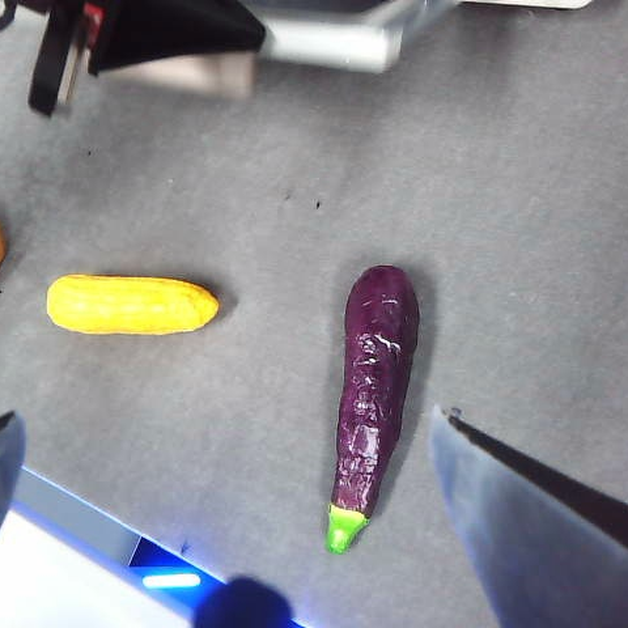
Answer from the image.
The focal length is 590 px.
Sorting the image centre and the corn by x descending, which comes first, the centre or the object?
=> the centre
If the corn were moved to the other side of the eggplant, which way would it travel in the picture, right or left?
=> right
